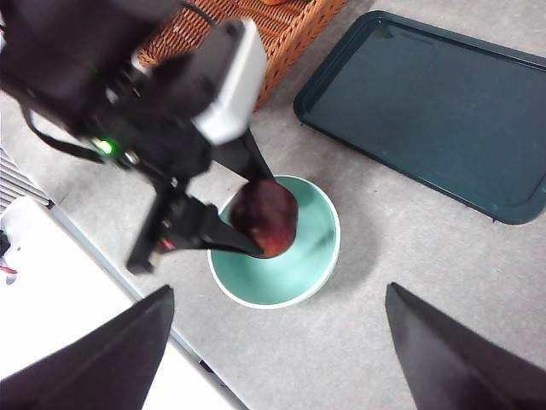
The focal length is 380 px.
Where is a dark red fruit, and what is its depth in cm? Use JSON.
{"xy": [264, 207], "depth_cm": 27.3}
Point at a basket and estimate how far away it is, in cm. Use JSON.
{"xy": [283, 38], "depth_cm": 40.8}
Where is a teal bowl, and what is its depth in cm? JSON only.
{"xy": [281, 281], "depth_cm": 36.1}
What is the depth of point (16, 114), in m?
0.630
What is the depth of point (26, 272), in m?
0.481
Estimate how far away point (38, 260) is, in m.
0.482
